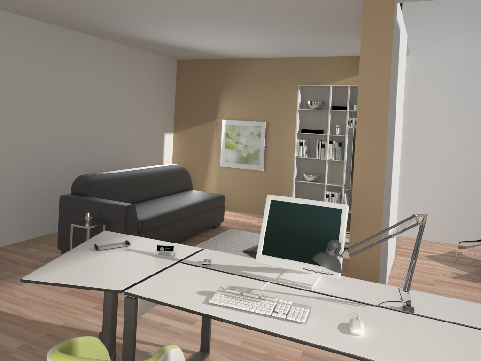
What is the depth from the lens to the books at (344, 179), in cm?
612.0
